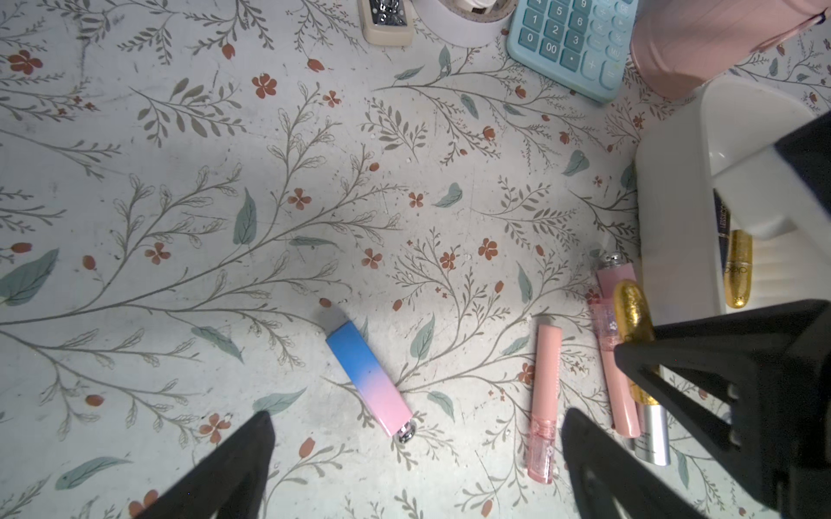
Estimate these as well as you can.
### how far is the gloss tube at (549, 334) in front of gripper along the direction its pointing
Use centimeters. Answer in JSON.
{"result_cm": 11}

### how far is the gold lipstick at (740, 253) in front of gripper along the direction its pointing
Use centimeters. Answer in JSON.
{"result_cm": 19}

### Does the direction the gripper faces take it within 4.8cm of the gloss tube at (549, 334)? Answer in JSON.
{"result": false}

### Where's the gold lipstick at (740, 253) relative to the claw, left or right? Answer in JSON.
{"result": "right"}

